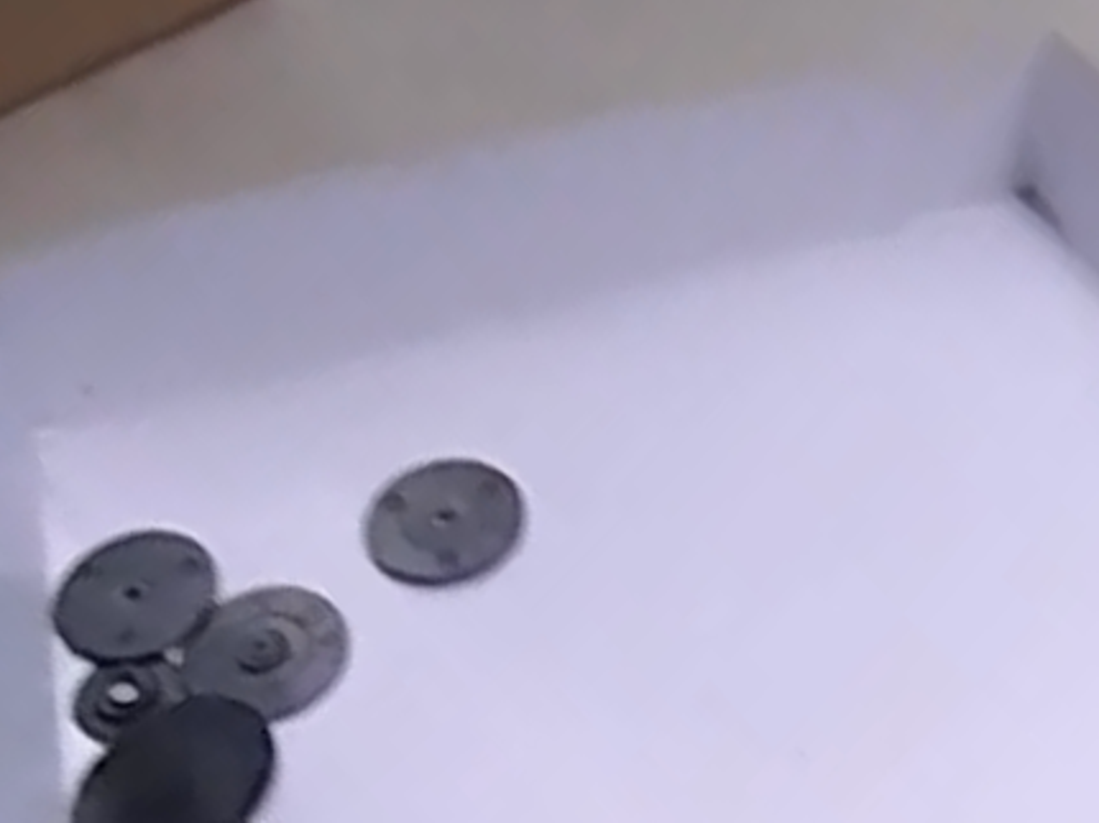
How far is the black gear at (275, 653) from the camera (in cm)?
30.2
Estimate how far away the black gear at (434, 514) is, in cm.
31.4
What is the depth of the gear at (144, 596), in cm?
30.9
